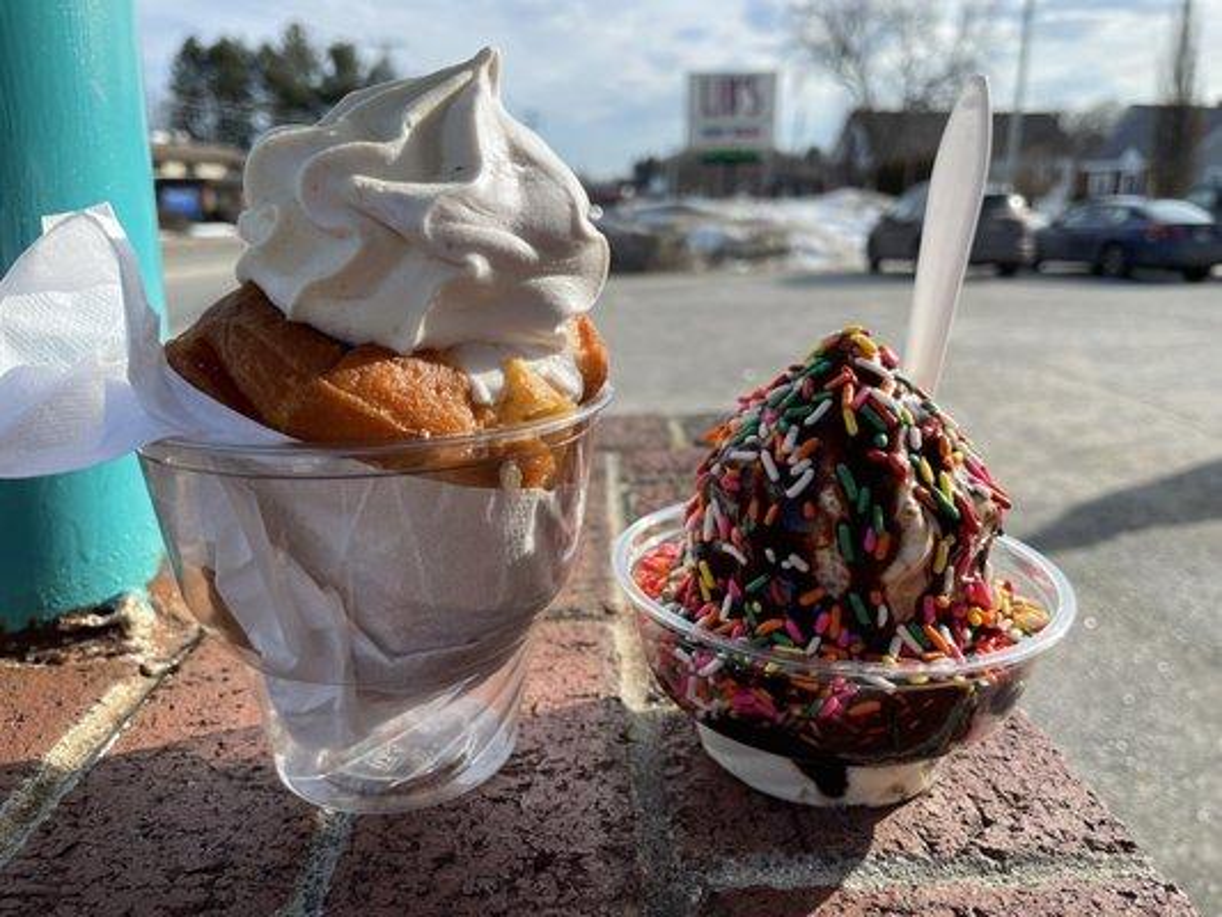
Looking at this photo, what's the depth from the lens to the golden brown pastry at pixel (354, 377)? ~0.321 metres
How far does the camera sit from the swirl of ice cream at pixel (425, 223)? ~0.336 metres
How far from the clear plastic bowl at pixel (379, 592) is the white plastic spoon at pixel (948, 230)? ~0.160 metres
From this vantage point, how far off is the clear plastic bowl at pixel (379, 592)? ~0.331 metres
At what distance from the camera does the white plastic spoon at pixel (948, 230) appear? ~0.372 metres
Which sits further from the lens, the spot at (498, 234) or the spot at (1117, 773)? the spot at (1117, 773)
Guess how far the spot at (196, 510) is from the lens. ~0.335 metres
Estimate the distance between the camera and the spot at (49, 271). ~0.337 metres
